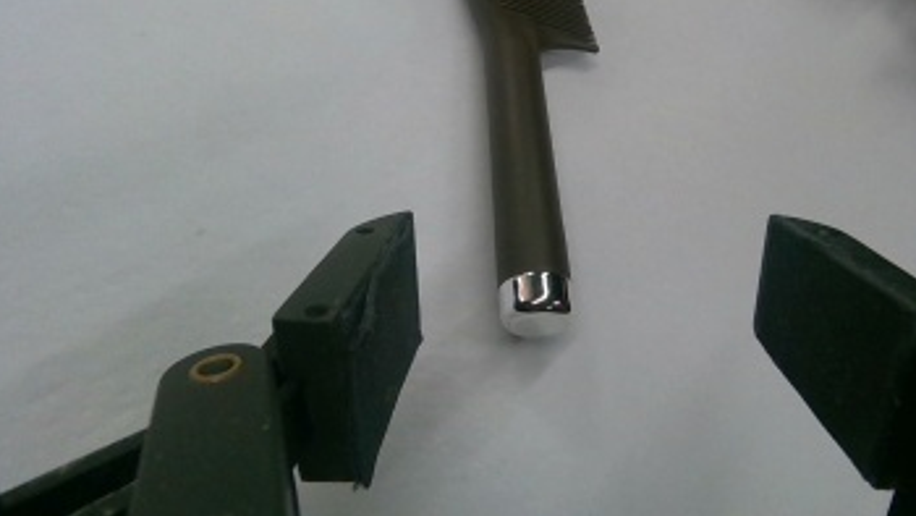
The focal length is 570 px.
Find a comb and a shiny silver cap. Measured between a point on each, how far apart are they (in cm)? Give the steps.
Comb: pixel (532, 19), depth ≈ 20.4 cm
Shiny silver cap: pixel (537, 292), depth ≈ 14.0 cm
Gap in the image plane ≈ 9.3 cm
Depth gap = 20.4 - 14.0 = 6.4 cm
Straight-line distance = sqrt(gap in the image plane^2 + depth gap^2) = sqrt(9.3^2 + 6.4^2) = 11.3 cm
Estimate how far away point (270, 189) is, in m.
0.151
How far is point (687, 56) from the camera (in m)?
0.244
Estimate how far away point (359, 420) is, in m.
0.073
